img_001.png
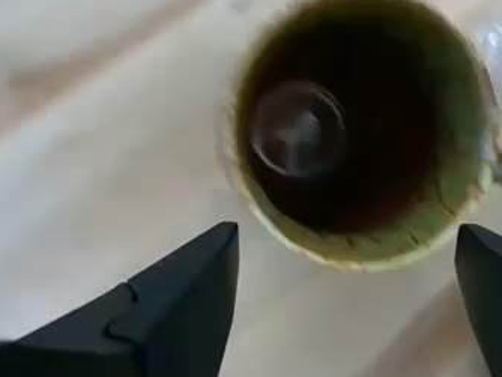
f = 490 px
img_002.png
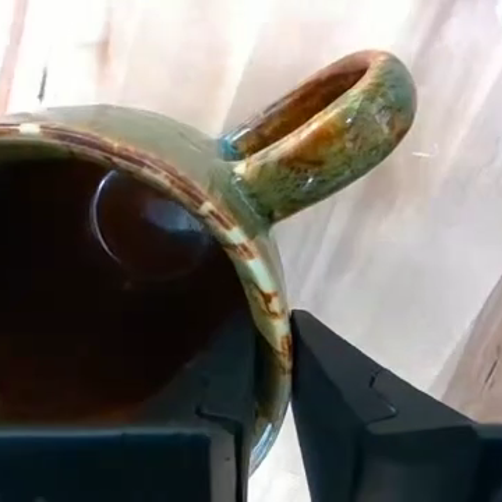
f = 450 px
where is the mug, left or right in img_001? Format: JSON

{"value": "right"}

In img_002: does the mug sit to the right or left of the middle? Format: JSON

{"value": "left"}

